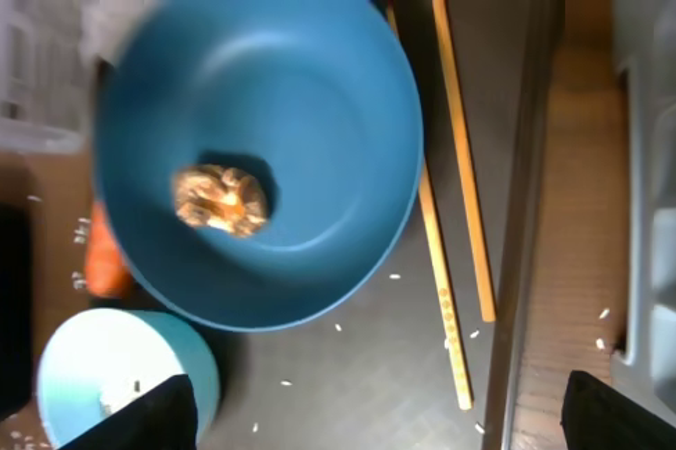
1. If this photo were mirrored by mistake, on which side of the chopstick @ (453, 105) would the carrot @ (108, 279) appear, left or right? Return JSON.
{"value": "right"}
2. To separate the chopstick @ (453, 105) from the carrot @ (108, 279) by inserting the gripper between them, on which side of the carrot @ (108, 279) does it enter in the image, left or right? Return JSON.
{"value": "right"}
